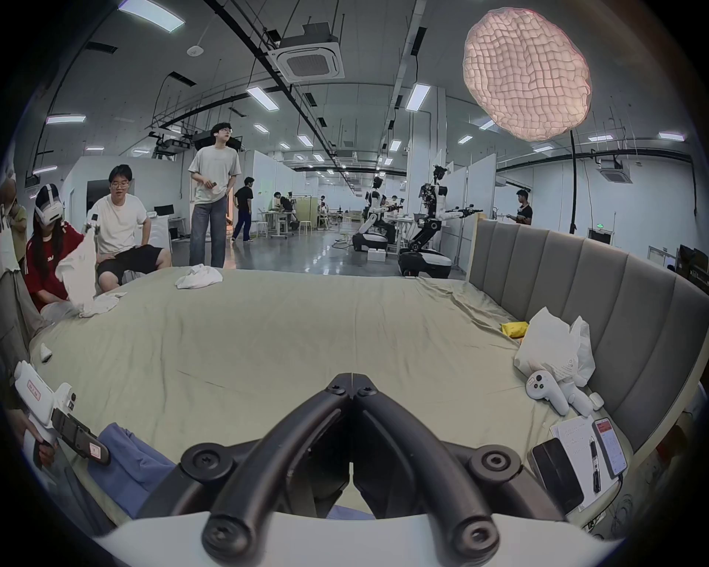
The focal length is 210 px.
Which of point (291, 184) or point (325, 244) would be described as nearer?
point (325, 244)

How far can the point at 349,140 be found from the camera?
6.571m

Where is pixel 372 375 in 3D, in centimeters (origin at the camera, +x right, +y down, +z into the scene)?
(3.7, 18.9, 40.6)

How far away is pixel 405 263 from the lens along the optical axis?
8.462 feet

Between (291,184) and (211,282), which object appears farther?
(291,184)

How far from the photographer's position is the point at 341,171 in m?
6.549

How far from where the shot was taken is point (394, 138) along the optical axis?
574.1 centimetres

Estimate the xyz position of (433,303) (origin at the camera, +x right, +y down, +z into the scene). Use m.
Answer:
(0.299, 0.074, 0.754)

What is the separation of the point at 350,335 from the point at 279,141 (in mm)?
8221

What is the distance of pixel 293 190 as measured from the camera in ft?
22.202

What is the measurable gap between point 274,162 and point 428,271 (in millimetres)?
6807

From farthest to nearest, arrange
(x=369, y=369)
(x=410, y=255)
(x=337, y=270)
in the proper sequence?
(x=337, y=270) → (x=410, y=255) → (x=369, y=369)

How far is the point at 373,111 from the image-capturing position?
5.156 m

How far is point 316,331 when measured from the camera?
1.804 feet

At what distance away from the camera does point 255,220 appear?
18.994 ft

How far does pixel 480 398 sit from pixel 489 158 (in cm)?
292.9

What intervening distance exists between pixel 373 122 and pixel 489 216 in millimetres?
5830

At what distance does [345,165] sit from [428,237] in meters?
5.732

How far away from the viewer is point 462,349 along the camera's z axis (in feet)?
1.599

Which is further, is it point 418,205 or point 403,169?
point 403,169

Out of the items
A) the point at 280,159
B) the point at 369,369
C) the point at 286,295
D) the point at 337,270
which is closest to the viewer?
the point at 369,369

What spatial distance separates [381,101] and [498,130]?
13.161ft

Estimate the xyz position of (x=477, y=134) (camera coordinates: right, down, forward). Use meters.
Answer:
(4.040, -4.898, 4.949)
